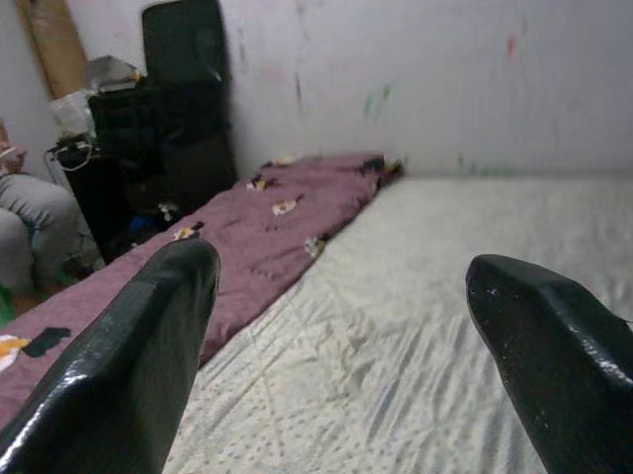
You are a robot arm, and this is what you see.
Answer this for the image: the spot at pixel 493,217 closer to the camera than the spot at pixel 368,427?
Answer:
nope
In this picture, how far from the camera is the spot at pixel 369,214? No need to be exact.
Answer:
1.20 m
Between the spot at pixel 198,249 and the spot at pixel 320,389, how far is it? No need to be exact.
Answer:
0.57 m
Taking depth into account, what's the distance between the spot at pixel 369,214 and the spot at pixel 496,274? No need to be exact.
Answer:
1.12 m
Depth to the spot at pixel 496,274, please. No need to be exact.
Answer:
0.09 m
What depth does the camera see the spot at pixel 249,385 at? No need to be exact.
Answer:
0.65 m
